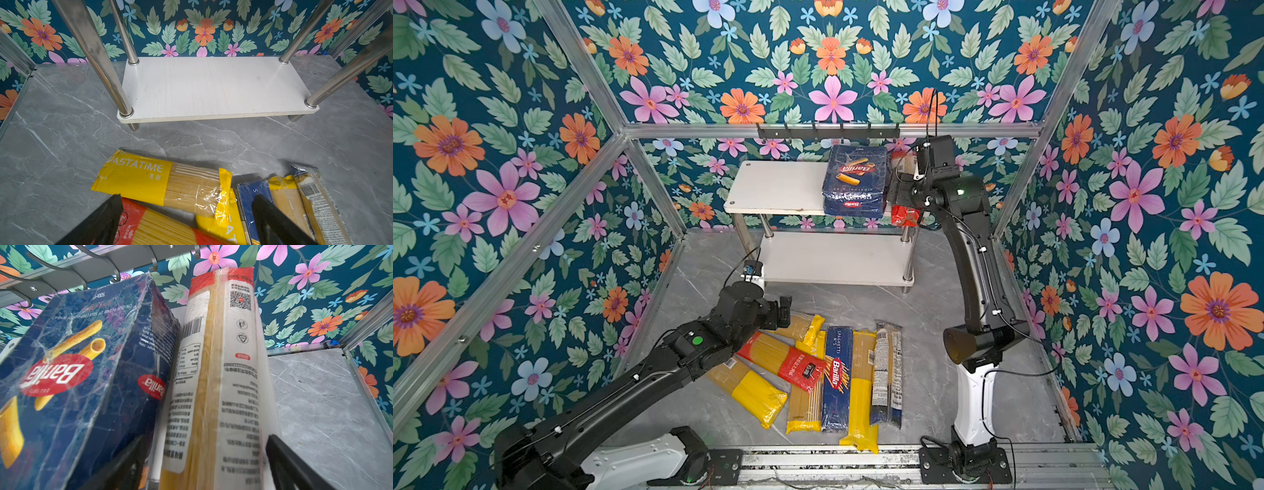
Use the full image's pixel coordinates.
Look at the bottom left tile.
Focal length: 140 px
what is distance of the red-ended spaghetti bag at <223, 372> to the camera

107 mm.

Looking from the camera, how much further away is the wide dark-blue Barilla rigatoni pack at <74, 372> than point <43, 450>?

24 mm.

What is the depth value of point <326, 324>?

426 mm.

Now find how far the wide dark-blue Barilla rigatoni pack at <74, 372> is from point <175, 467>.

99 mm.

